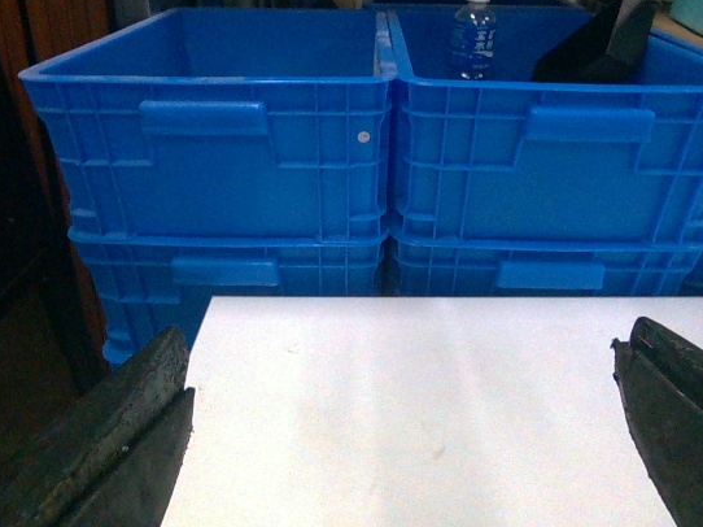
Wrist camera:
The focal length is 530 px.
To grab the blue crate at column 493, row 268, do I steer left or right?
right
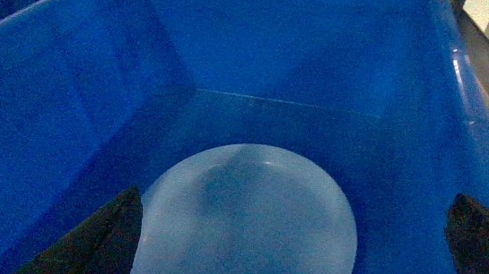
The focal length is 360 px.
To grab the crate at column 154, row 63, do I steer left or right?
left
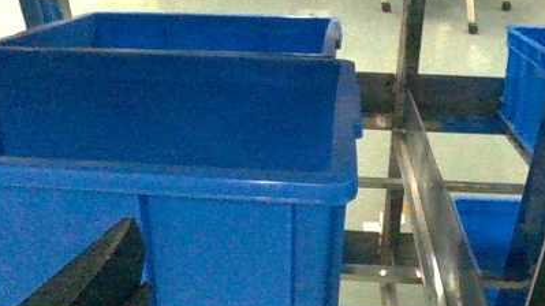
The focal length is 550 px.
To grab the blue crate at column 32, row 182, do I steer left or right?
left
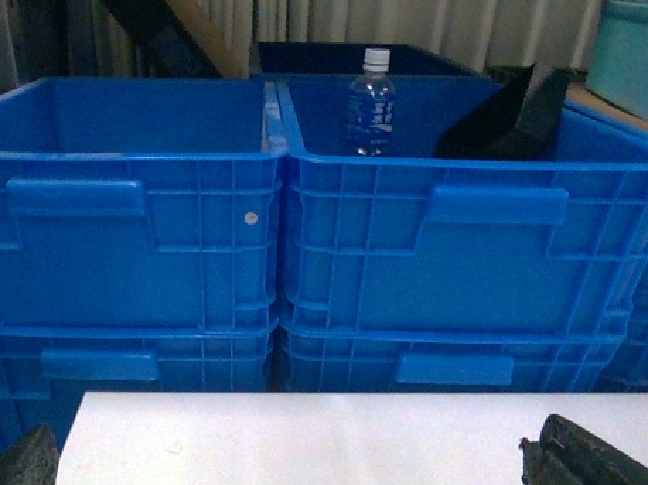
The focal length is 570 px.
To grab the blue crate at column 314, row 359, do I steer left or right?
right
